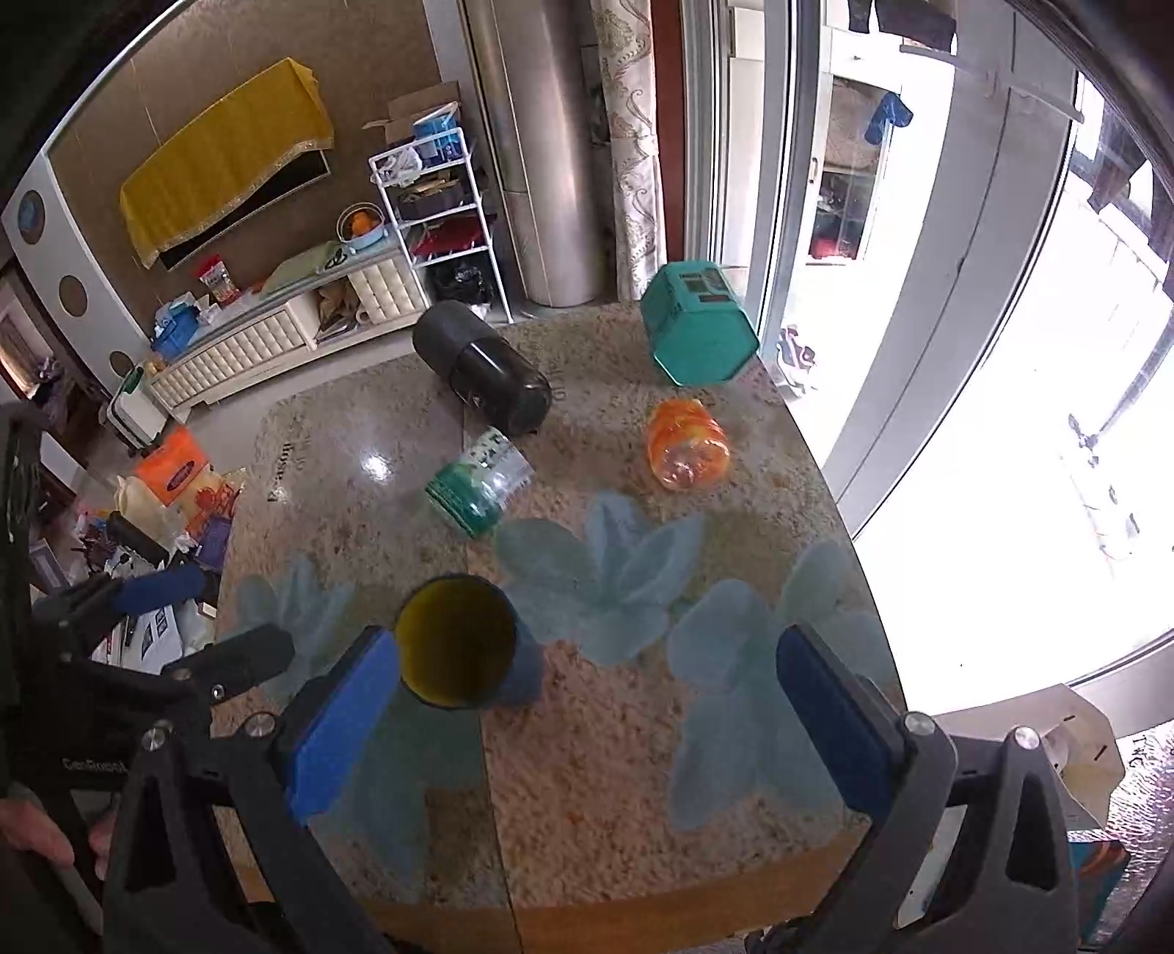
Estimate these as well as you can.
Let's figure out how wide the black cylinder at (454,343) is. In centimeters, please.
around 7.0cm
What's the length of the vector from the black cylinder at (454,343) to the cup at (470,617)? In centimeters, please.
around 27.5cm
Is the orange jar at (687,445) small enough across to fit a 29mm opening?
no
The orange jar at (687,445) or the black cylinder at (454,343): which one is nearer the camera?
the orange jar
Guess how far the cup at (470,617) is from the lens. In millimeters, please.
around 268mm
